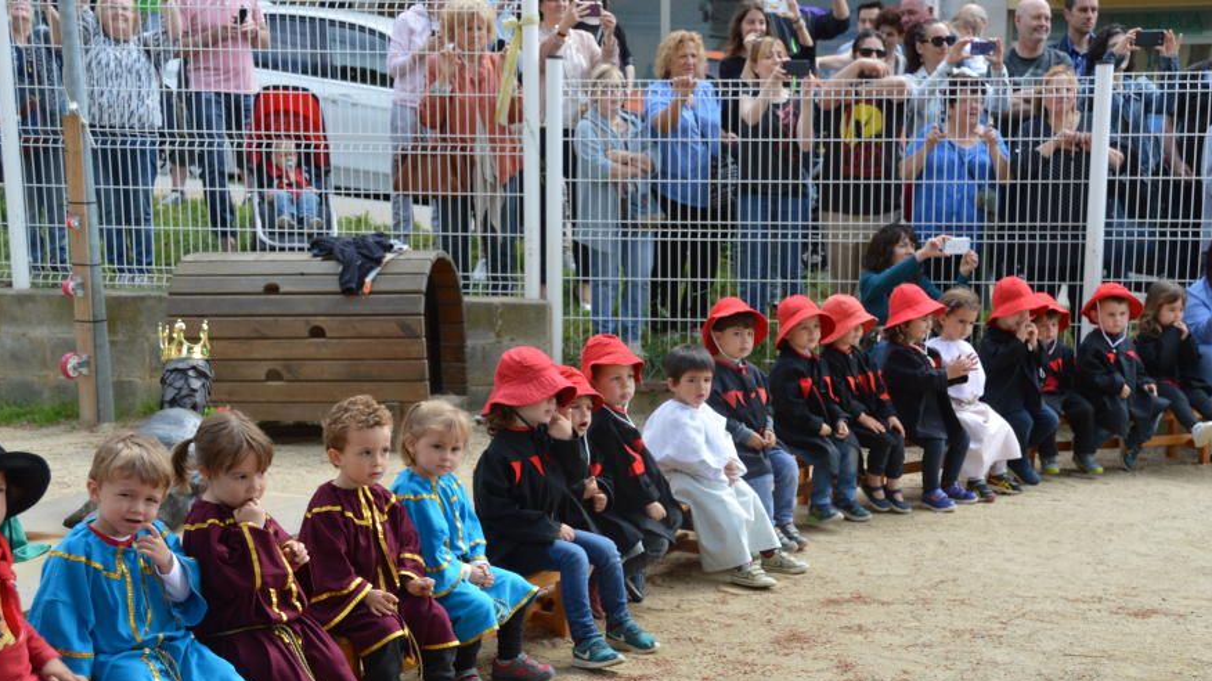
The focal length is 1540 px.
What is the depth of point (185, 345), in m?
8.109
